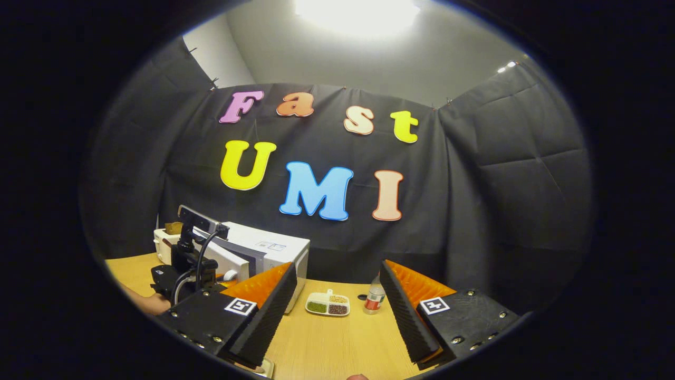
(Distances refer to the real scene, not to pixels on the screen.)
| line length the spot at pixel (369, 245) to the spot at pixel (300, 230) | 13.8 inches |
| camera depth of the spot at pixel (300, 230) | 31.6 inches |
| camera depth of the spot at pixel (369, 245) | 31.4 inches |
